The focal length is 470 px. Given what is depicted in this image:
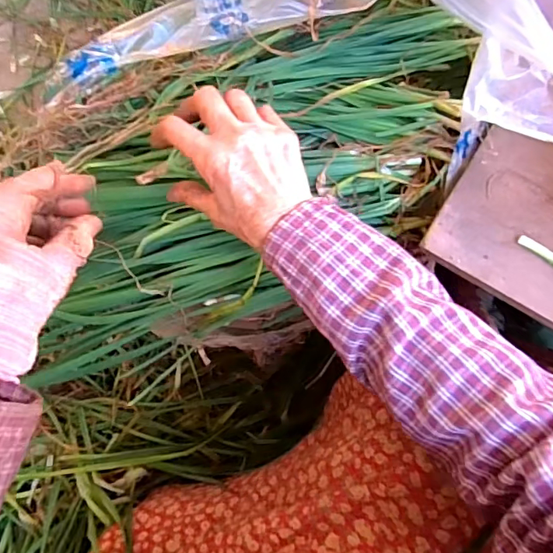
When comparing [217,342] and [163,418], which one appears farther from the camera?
[163,418]

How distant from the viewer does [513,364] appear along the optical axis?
270 millimetres

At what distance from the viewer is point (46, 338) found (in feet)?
1.292

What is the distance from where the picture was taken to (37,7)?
1048 millimetres

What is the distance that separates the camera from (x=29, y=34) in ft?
3.346

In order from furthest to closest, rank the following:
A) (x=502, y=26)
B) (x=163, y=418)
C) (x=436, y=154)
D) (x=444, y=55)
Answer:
(x=163, y=418) > (x=444, y=55) > (x=436, y=154) > (x=502, y=26)

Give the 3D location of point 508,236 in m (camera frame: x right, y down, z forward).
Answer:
(0.209, -0.036, 0.416)

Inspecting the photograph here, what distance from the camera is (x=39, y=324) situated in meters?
0.282

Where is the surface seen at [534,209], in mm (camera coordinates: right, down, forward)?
(241, -63, 428)

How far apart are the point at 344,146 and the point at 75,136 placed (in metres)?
0.282

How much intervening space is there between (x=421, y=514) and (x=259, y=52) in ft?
1.542

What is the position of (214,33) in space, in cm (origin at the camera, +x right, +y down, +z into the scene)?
(-6.7, -26.1, 49.5)

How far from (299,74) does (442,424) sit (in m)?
0.400

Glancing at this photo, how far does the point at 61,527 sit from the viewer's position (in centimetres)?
58.2

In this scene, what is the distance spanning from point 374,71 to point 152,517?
1.845 feet

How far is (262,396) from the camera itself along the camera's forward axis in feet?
2.290

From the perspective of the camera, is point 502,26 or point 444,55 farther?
point 444,55

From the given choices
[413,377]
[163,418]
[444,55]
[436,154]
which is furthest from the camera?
[163,418]

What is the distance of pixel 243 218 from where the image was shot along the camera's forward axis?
1.073 feet

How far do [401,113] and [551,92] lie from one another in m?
0.147

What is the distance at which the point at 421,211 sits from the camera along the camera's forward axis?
0.496m

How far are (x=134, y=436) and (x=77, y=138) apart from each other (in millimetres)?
365

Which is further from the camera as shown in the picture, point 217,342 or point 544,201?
point 217,342
